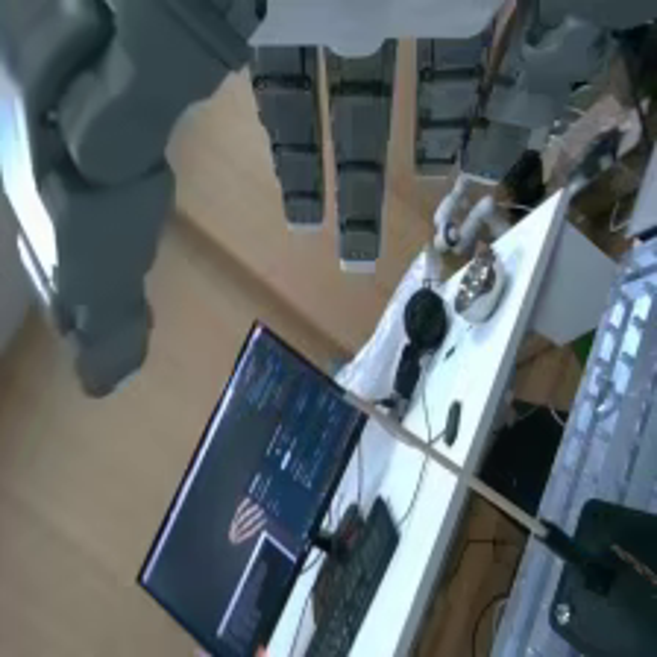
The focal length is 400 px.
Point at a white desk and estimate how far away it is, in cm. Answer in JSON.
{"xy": [426, 549], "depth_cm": 60.2}
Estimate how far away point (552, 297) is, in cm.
70.1
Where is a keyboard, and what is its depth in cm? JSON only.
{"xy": [356, 579], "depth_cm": 76.8}
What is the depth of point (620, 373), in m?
0.311
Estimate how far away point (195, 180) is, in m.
2.648
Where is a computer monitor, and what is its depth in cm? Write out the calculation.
Position in the image: (265, 500)
Opposite edges: (189, 468), (317, 527)
Apparent size = √((317 − 189)² + (527 − 468)²) = 141 px
Physical size ≈ 32.6 cm
Depth = focal length × physical size / apparent size = 400 × 32.6 / 141 = 92.5 cm
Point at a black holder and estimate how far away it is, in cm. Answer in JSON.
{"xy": [605, 564], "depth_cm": 23.6}
